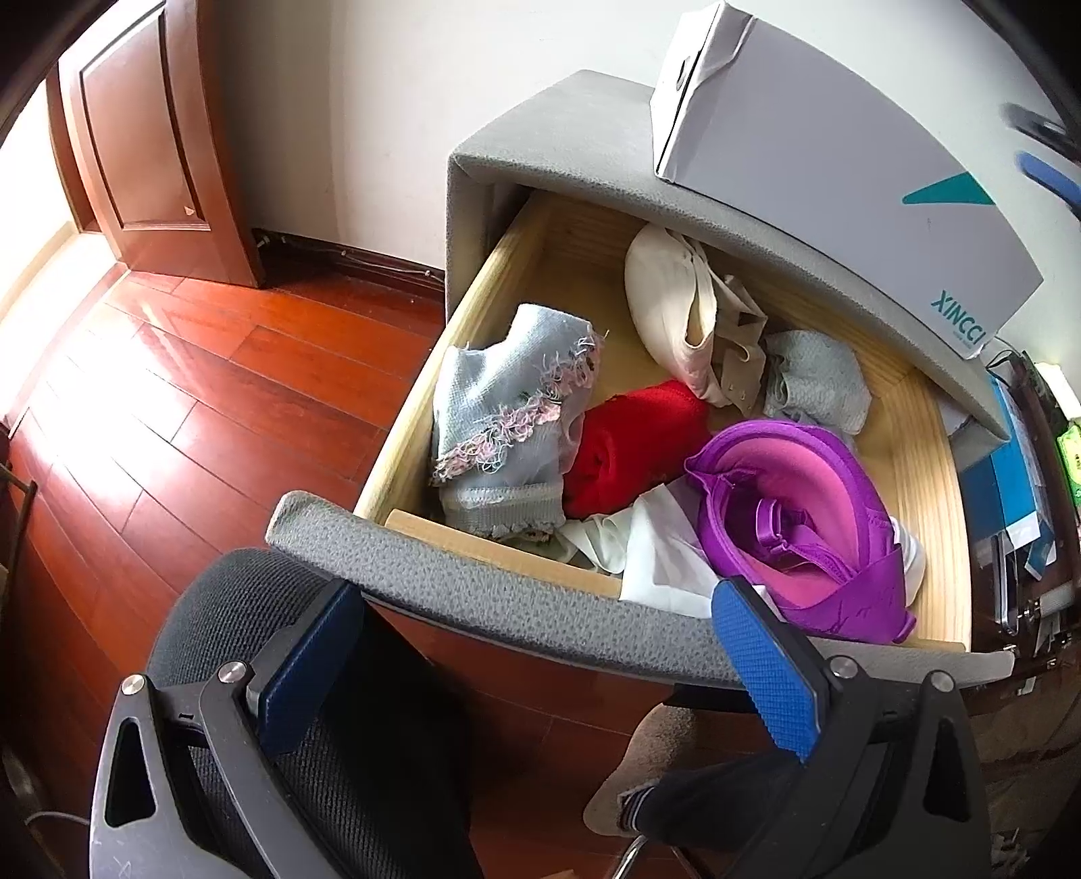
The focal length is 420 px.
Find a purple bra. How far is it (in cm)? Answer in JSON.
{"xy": [794, 517], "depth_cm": 19.8}
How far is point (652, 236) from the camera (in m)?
0.252
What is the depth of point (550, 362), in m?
0.169
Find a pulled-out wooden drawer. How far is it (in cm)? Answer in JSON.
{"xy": [561, 254], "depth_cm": 32.2}
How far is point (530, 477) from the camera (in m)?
0.166
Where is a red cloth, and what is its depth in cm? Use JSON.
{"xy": [640, 437], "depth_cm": 19.4}
